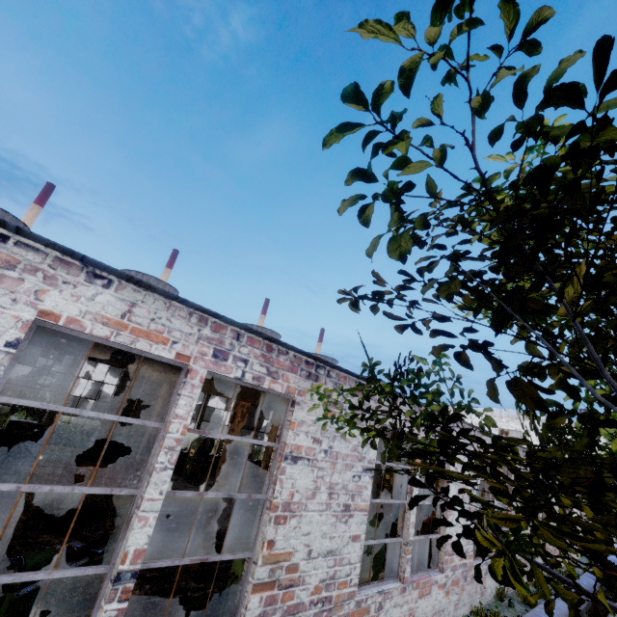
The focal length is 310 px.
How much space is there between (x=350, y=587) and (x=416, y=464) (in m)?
6.30

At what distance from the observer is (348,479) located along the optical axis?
6.01 m

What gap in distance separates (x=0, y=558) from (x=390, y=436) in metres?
10.6

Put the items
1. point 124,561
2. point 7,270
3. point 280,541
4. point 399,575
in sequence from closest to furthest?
1. point 7,270
2. point 124,561
3. point 280,541
4. point 399,575

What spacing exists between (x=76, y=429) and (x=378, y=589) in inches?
828

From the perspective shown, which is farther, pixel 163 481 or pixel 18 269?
pixel 163 481

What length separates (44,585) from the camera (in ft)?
13.2

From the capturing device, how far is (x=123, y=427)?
14.1 meters

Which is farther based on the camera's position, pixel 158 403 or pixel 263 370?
pixel 158 403

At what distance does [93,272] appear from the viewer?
11.6 ft

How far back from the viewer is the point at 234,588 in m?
4.69

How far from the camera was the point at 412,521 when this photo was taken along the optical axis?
733cm

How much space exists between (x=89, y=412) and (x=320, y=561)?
4576 millimetres

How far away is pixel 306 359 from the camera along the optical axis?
220 inches

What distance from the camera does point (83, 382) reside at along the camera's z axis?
2125cm

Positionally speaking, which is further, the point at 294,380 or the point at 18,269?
the point at 294,380

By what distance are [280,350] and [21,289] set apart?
3319mm

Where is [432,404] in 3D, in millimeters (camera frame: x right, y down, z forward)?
(1529, 1184, 3809)

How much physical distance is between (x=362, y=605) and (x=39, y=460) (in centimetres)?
1309

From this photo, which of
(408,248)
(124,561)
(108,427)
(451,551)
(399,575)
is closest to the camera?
(408,248)

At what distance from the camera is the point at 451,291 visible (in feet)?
6.35

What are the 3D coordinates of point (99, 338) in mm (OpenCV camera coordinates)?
(-2443, 355, 3611)

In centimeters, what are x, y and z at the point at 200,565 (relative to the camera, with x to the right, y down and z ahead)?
(-243, 577, 693)
